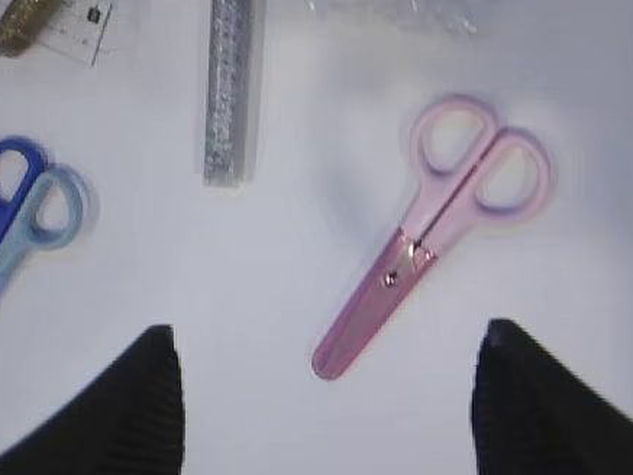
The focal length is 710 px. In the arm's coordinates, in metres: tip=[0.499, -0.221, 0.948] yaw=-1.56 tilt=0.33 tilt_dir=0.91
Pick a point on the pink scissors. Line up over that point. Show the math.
Pink scissors: pixel (432, 230)
Spot straight below the gripper: (420, 174)
Gap right in the image ≈ 0.006 m
Gap up in the image ≈ -0.021 m
Image right, in the arm's axes = (cos(yaw), sin(yaw)) = (cos(-1.56), sin(-1.56)) = (0.011, -1.000)
Image up, in the arm's axes = (-sin(yaw), cos(yaw)) = (1.000, 0.011)
Move = gap right * image right + gap up * image up = 0.006 * (0.011, -1.000) + (-0.021) * (1.000, 0.011) = (-0.021, -0.006) m
Target = tip + move = (0.499, -0.221) + (-0.021, -0.006) = (0.478, -0.227) m
Distance to move = sqrt((-0.021)^2 + (-0.006)^2) = 0.022 m
Lined up before the move (within 0.02 m)? 0.022 >= 0.02, so no
